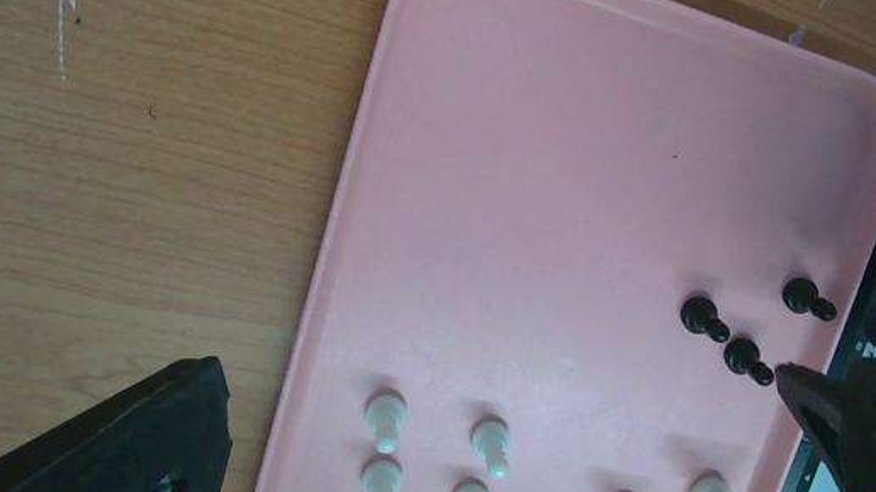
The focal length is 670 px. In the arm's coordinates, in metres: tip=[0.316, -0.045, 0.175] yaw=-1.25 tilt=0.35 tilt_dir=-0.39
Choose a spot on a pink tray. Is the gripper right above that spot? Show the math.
Pink tray: at (579, 150)
Where the gripper would land: (436, 182)
Error right in the image ≈ 0.056 m
Error up in the image ≈ 0.011 m
Image right, in the arm's axes = (cos(yaw), sin(yaw)) = (cos(-1.25), sin(-1.25)) = (0.315, -0.949)
Image up, in the arm's axes = (-sin(yaw), cos(yaw)) = (0.949, 0.315)
Move = error right × image right + error up × image up = 0.056 × (0.315, -0.949) + 0.011 × (0.949, 0.315) = (0.028, -0.050) m
New position = tip + move = (0.316, -0.045) + (0.028, -0.050) = (0.344, -0.095) m
Length of the move = √(0.028² + (-0.050)²) = 0.057 m
Lined up (within 0.02 m)? 0.057 ≥ 0.02, so no
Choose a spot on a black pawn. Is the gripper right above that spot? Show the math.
Black pawn: at (802, 297)
Where the gripper would land: (436, 182)
Error right in the image ≈ 0.155 m
Error up in the image ≈ -0.057 m
Image right, in the arm's axes = (cos(yaw), sin(yaw)) = (cos(-1.25), sin(-1.25)) = (0.315, -0.949)
Image up, in the arm's axes = (-sin(yaw), cos(yaw)) = (0.949, 0.315)
Move = error right × image right + error up × image up = 0.155 × (0.315, -0.949) + (-0.057) × (0.949, 0.315) = (-0.005, -0.165) m
New position = tip + move = (0.316, -0.045) + (-0.005, -0.165) = (0.311, -0.210) m
Length of the move = √((-0.005)² + (-0.165)²) = 0.165 m
Lined up (within 0.02 m)? 0.165 ≥ 0.02, so no
